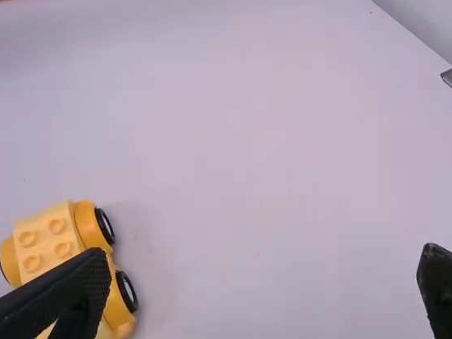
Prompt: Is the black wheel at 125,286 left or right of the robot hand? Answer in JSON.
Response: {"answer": "left"}

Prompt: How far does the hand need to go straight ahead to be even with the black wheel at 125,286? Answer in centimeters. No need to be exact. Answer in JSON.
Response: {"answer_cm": 7}

